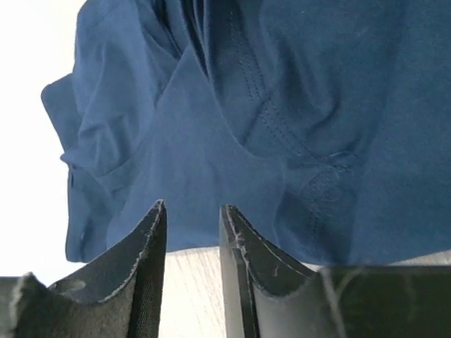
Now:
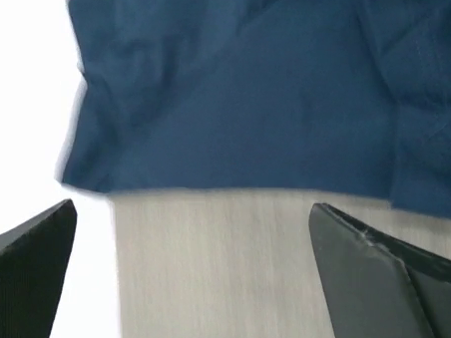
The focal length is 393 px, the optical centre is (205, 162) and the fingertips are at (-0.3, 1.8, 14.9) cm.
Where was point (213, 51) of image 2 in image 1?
[147, 124]
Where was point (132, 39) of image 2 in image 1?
[86, 125]
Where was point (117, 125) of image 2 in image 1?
[104, 199]
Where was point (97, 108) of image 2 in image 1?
[83, 188]
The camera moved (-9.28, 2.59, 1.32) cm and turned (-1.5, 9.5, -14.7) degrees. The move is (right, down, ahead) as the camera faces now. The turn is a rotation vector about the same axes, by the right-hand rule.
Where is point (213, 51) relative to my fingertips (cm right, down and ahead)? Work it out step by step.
Match in image 1: (147, 124)
Lens distortion: small
Without the rotation = (147, 124) rotated by (1.5, -9.5, 14.7) degrees = (92, 89)
Disparity in x = 92 − 213 = -121 px
Pixels from centre = 92 − 205 = -113 px
Depth = (focal length × move right − pixels from centre × move ahead) / disparity = (393 × (-9.28) − (-113) × 1.32) / (-121) = (-3647.04 − (-149.16)) / (-121) = -3497.88 / (-121) = 28.9 cm
Right of the camera = (x − centre x) × depth / focal length = (213 − 205) × 28.9 / 393 = 0.6 cm
Down from the camera = (y − centre y) × depth / focal length = (51 − 162) × 28.9 / 393 = -8.2 cm
Offset = (right, down, depth) − fingertips = (0.6, -8.2, 28.9) − (-0.3, 1.8, 14.9) = (0.9, -10.0, 14.0) cm
Between the fingers? no
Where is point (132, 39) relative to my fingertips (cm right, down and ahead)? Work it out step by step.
Match in image 1: (86, 125)
Lens distortion: small
Without the rotation = (86, 125) rotated by (1.5, -9.5, 14.7) degrees = (27, 72)
Disparity in x = 27 − 132 = -105 px
Pixels from centre = 27 − 205 = -178 px
Depth = (focal length × move right − pixels from centre × move ahead) / disparity = (393 × (-9.28) − (-178) × 1.32) / (-105) = (-3647.04 − (-234.96)) / (-105) = -3412.08 / (-105) = 32.5 cm
Right of the camera = (x − centre x) × depth / focal length = (132 − 205) × 32.5 / 393 = -6.0 cm
Down from the camera = (y − centre y) × depth / focal length = (39 − 162) × 32.5 / 393 = -10.2 cm
Offset = (right, down, depth) − fingertips = (-6.0, -10.2, 32.5) − (-0.3, 1.8, 14.9) = (-5.7, -12.0, 17.6) cm
Between the fingers? no
